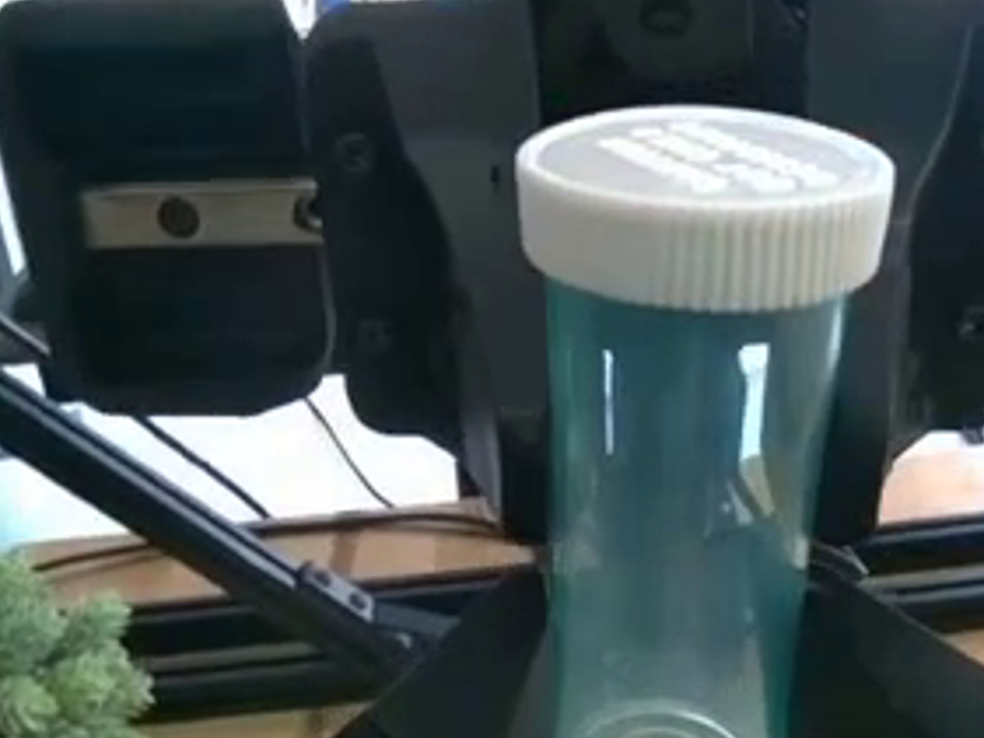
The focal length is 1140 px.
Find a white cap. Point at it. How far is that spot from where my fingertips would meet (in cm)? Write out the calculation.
Where the fingertips would meet: pixel (680, 615), depth: about 10.9 cm
White cap: pixel (705, 208), depth: about 7.3 cm
Ahead = object depth - fingertip depth = 7.3 - 10.9 = -3.6 cm
Right of the fingertips: about -0.2 cm
Down from the fingertips: about -3.2 cm
Distance = sqrt(ahead^2 + right^2 + down^2) = sqrt((-3.6)^2 + (-0.2)^2 + (-3.2)^2) = 4.8 cm
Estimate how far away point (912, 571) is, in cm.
55.6
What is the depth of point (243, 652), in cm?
51.9
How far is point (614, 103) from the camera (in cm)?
14.6
